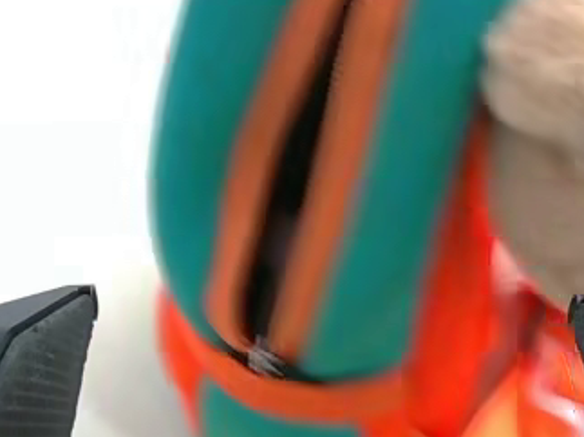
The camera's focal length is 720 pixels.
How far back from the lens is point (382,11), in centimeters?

roughly 11.6 centimeters

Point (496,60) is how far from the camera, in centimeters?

roughly 11.7 centimeters

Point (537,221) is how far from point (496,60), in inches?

roughly 1.3 inches

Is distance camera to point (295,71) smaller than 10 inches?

yes

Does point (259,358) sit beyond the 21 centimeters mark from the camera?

no

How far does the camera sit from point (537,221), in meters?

roughly 0.134 meters

